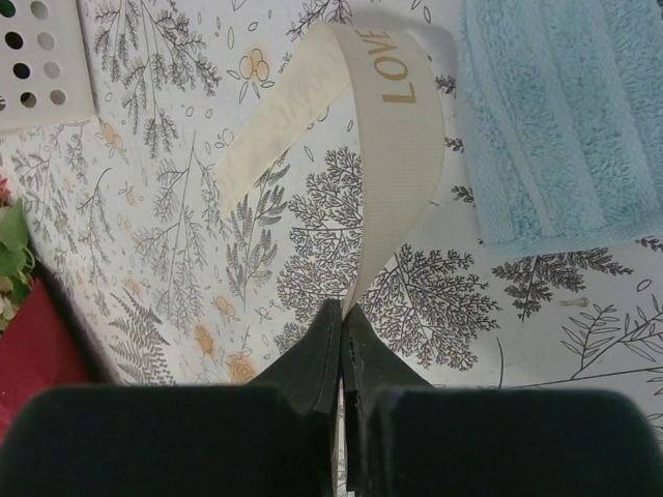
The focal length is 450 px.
the depth at the surface at [458, 283], in cm? Answer: 17.2 centimeters
ok so the blue towel at [607, 104] and the surface at [274, 370], which one is further away from the camera in this shot Answer: the blue towel at [607, 104]
What distance separates the blue towel at [607, 104] from the surface at [274, 370], in cm? Answer: 10.9 centimeters
In terms of distance from the camera, does the surface at [63, 175] exceed the surface at [397, 70]? Answer: yep
Distance of the surface at [63, 175] relative to the surface at [347, 205], in cm? Answer: 26.8 centimeters
How far from the camera would you say the surface at [626, 266] is, in cm? Answer: 13.4 centimeters
